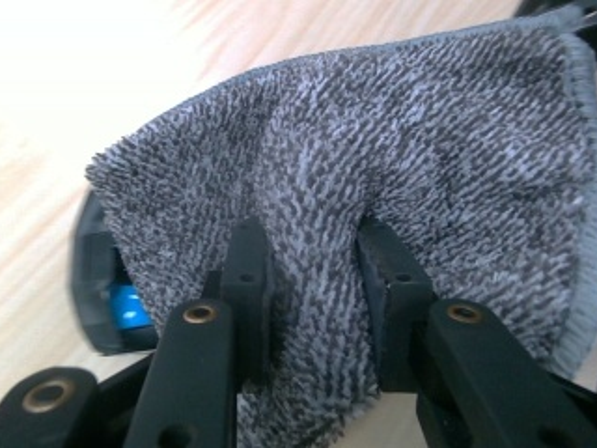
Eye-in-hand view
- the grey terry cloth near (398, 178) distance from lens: 95 millimetres
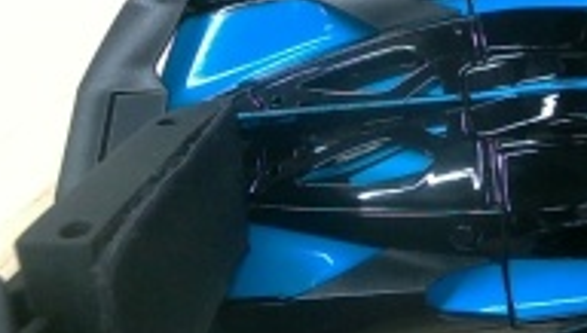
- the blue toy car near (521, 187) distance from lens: 97 millimetres
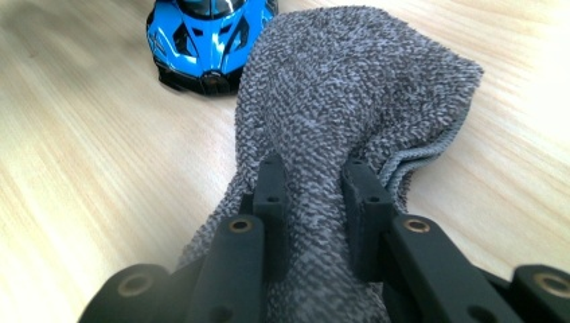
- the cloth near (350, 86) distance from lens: 86 millimetres
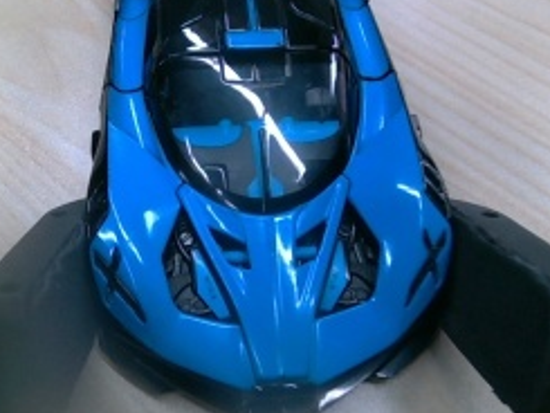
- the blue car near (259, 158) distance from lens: 81 millimetres
